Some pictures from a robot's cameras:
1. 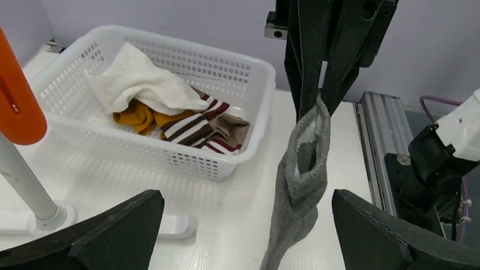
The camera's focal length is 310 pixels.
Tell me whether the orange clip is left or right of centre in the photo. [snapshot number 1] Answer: left
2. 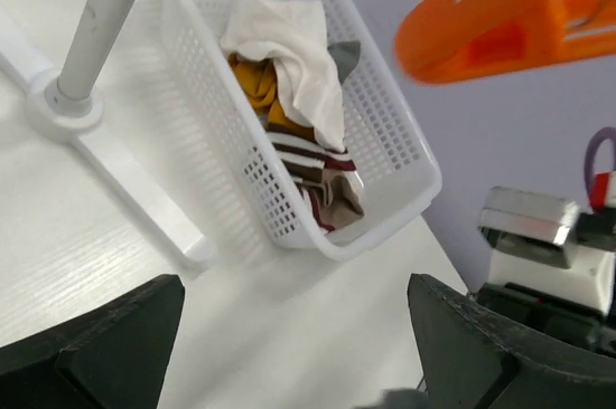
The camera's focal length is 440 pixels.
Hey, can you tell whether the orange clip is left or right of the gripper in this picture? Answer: right
